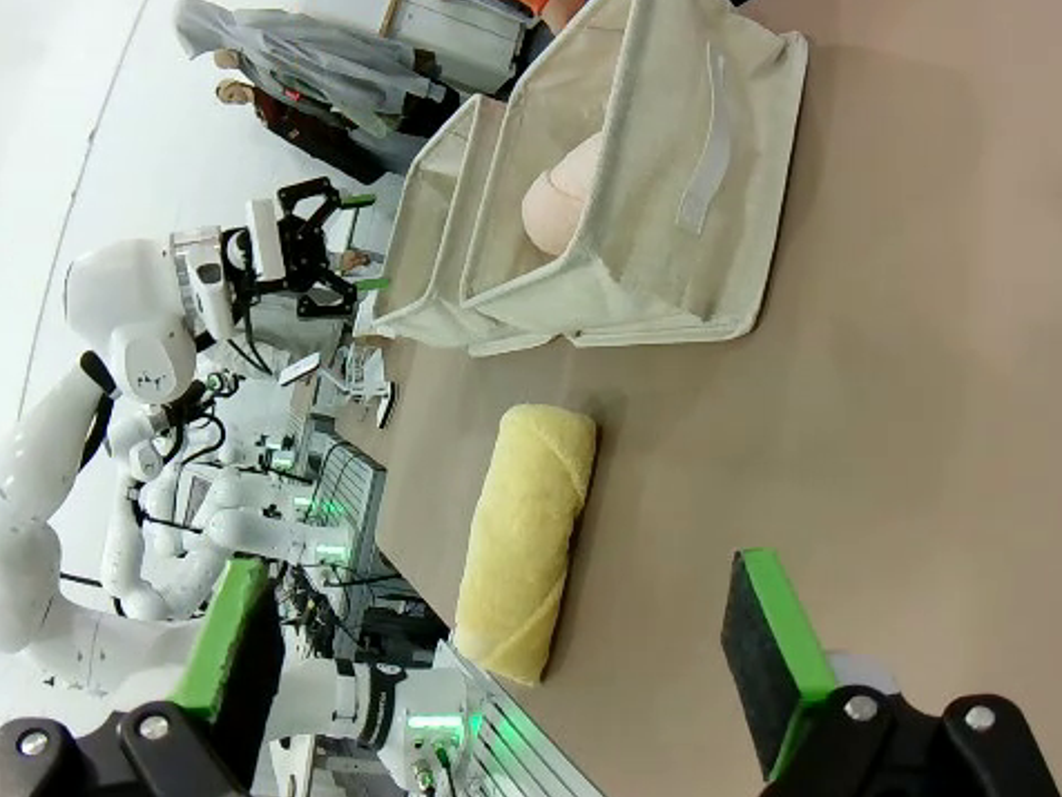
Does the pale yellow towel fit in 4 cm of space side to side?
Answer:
No.
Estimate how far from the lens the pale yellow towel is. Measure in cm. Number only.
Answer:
60.6
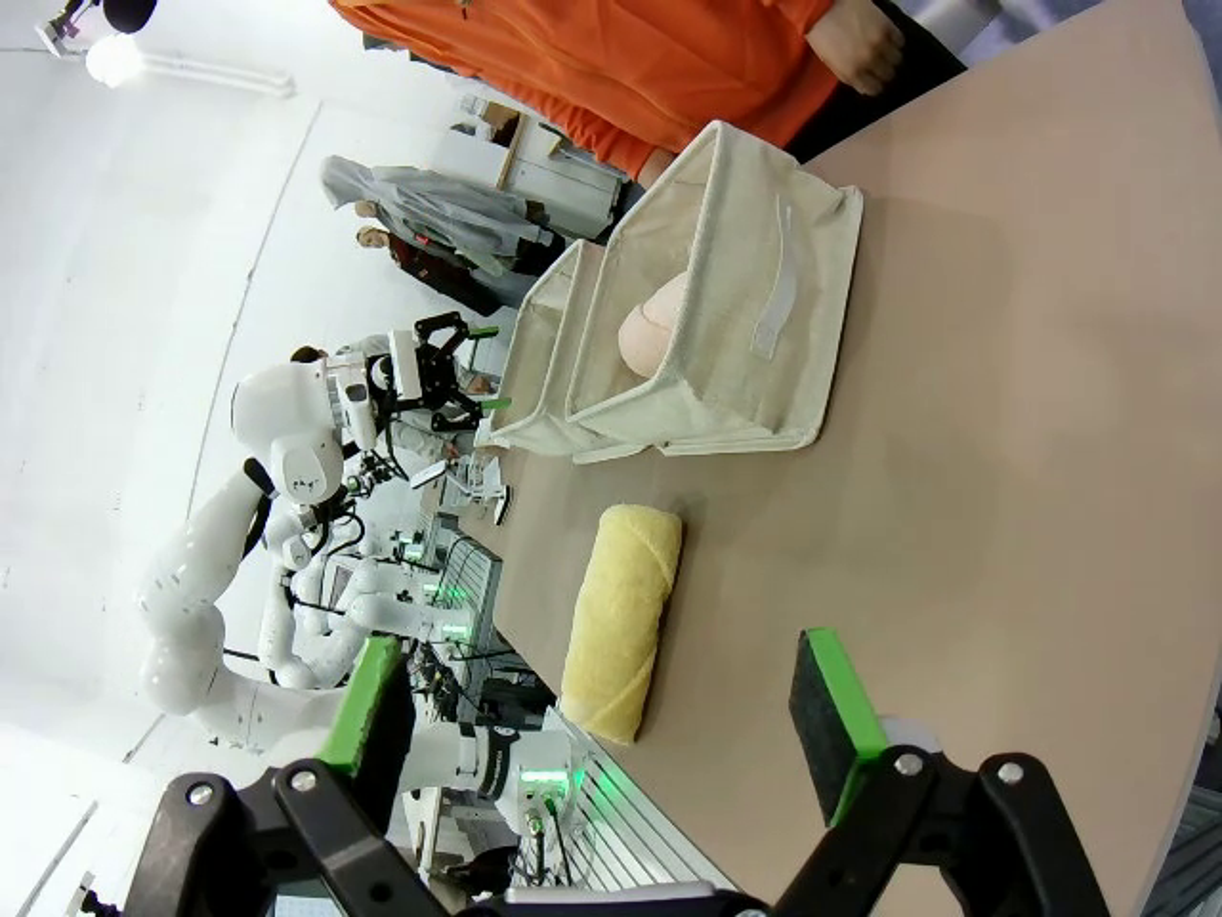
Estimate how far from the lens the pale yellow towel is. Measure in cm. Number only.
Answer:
60.6
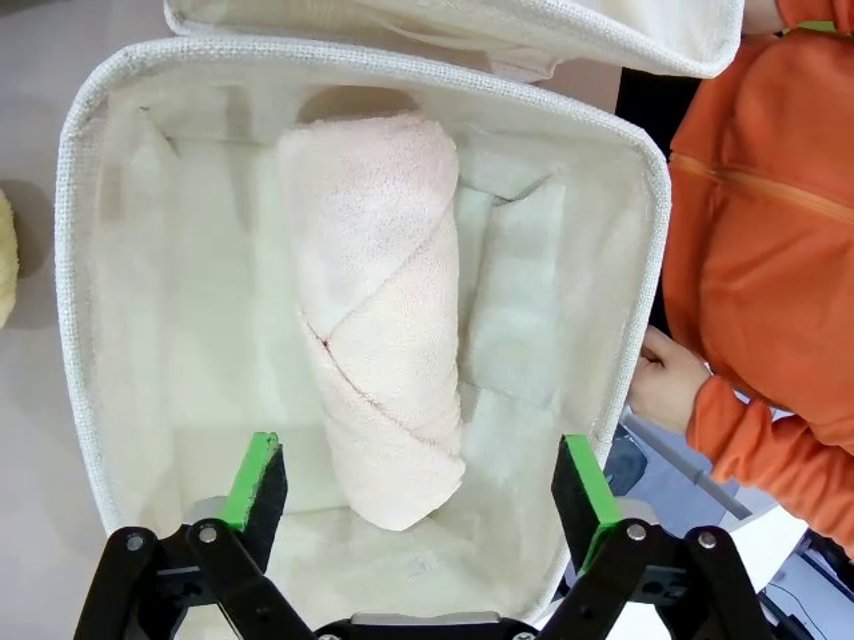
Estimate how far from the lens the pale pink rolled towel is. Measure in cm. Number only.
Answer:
20.7
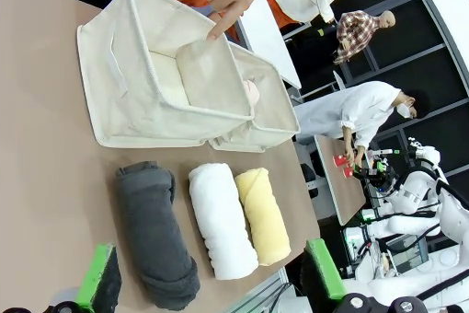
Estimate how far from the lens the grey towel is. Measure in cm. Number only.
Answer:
42.7
